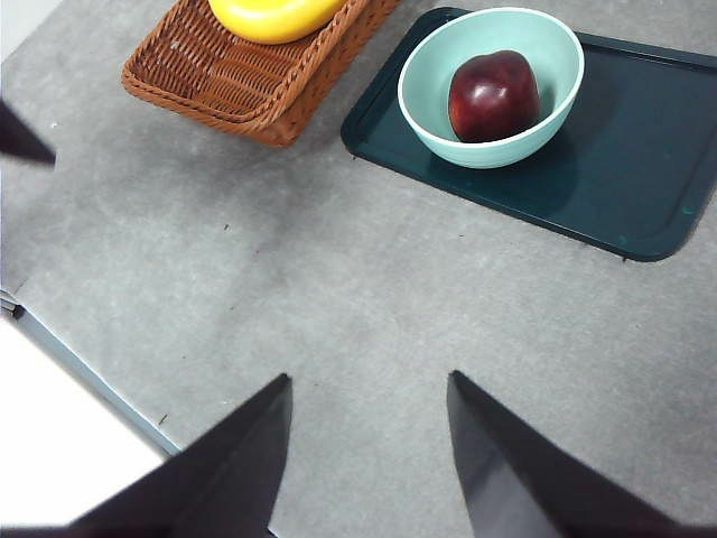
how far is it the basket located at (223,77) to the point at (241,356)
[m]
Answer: 0.288 m
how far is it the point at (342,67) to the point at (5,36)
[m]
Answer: 0.523 m
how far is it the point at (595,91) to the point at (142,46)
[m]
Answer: 0.390 m
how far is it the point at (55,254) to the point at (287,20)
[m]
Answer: 0.303 m
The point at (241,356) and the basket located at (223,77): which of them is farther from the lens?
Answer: the basket located at (223,77)
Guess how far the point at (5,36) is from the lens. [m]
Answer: 0.667 m
